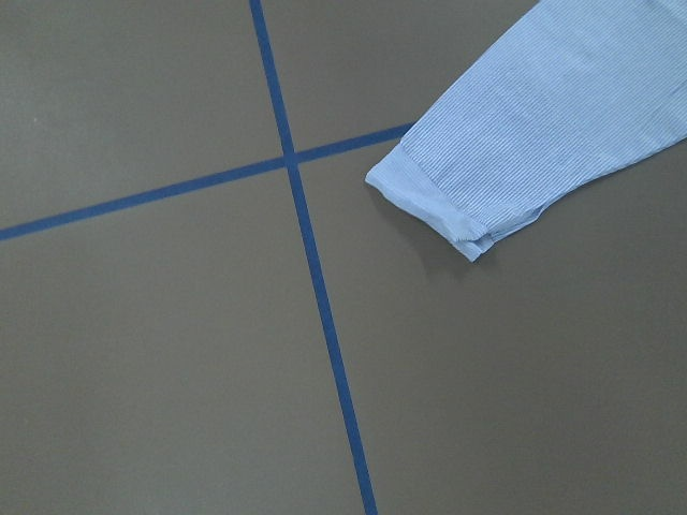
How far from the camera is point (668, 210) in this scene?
0.414 m

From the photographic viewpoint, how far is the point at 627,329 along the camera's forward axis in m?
0.410

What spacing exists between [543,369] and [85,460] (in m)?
0.398

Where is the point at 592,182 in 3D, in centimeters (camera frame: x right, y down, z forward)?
(20.8, -6.5, 42.0)

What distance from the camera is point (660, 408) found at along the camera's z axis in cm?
40.4

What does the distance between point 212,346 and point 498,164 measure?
11.43 inches

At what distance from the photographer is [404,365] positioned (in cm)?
42.0

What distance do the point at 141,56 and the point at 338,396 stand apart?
35.1 cm

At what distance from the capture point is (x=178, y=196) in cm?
44.1

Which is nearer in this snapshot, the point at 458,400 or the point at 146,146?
the point at 458,400

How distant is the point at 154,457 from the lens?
16.86 inches

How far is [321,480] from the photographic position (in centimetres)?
41.8

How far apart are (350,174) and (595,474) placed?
320mm

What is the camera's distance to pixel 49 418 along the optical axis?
0.436 meters

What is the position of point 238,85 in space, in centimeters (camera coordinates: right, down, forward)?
(-9.4, -15.6, 44.5)

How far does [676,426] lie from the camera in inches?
15.84

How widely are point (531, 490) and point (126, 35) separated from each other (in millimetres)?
530

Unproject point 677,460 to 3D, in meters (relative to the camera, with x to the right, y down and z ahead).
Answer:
(0.269, 0.162, 0.400)

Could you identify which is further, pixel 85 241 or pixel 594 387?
pixel 85 241

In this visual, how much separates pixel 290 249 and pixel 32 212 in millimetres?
237
